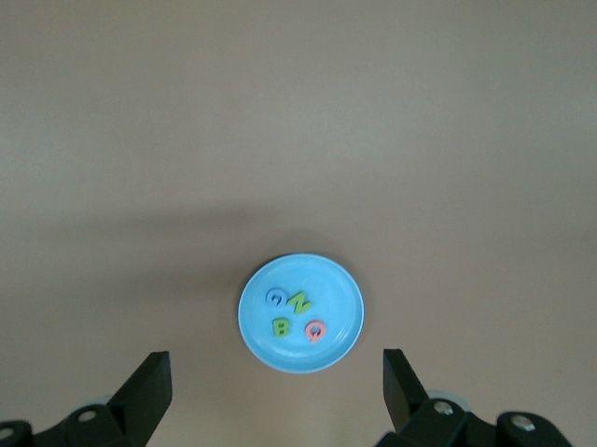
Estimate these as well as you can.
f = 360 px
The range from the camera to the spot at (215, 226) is 22.0 in.
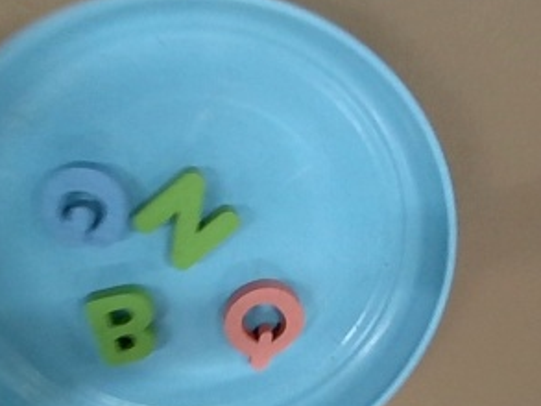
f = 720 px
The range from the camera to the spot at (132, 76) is 10.0 in.
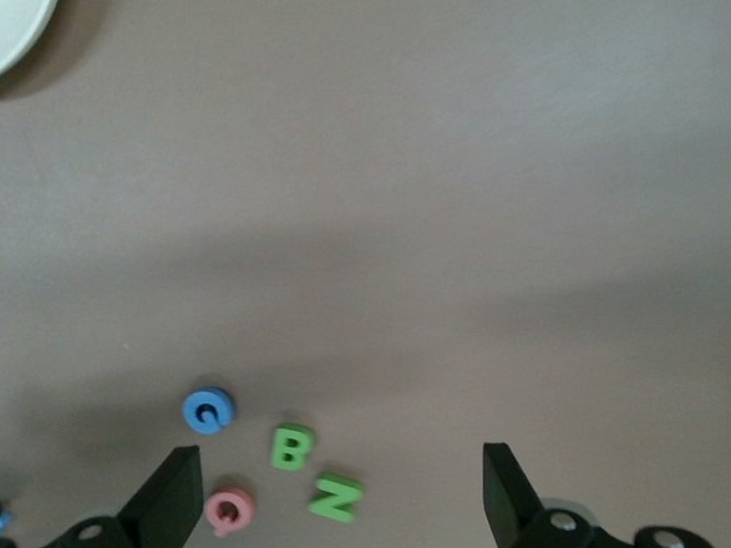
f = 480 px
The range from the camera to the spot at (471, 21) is 11.0 in.
